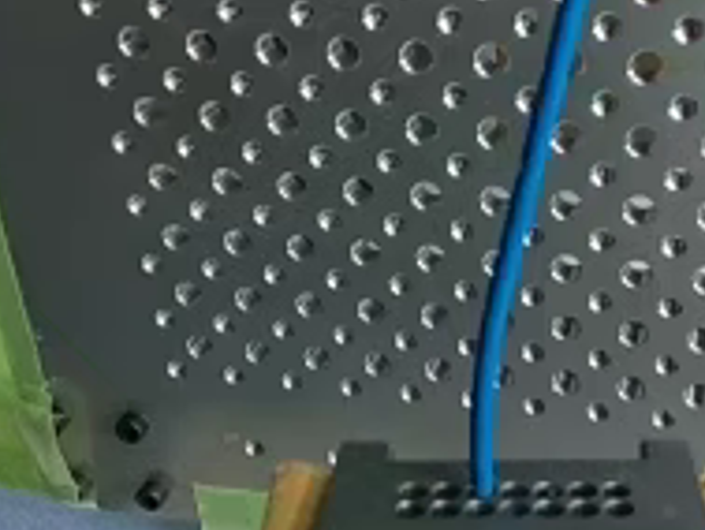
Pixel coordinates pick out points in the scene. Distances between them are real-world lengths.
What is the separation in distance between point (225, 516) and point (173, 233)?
0.364 ft

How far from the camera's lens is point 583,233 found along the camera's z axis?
306mm

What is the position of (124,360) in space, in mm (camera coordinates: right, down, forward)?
(-74, 32, 382)

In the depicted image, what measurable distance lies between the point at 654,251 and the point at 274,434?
0.480 ft

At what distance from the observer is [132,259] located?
1.180 ft

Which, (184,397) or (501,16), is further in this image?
(184,397)

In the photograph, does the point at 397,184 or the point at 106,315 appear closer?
the point at 397,184

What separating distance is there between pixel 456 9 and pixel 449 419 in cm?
13.1

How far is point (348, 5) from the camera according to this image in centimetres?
29.5

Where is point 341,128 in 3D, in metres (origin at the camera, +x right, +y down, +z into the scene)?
(-0.003, -0.037, 0.315)

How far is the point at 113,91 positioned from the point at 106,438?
132mm

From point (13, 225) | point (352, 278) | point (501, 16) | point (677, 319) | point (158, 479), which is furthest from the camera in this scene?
point (158, 479)

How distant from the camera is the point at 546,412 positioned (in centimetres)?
34.1

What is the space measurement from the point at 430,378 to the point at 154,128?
0.358 feet

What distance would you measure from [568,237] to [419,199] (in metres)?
0.044

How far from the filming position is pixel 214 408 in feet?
1.247

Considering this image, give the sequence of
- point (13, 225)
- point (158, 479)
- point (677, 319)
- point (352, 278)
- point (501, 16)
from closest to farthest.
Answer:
point (501, 16) < point (677, 319) < point (352, 278) < point (13, 225) < point (158, 479)

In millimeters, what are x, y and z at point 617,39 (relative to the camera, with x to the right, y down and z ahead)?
(65, -56, 276)

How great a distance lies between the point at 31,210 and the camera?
363 mm

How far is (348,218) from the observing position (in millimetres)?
327

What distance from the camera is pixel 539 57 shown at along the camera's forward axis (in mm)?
285

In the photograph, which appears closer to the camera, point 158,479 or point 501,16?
point 501,16

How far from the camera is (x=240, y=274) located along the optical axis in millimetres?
349
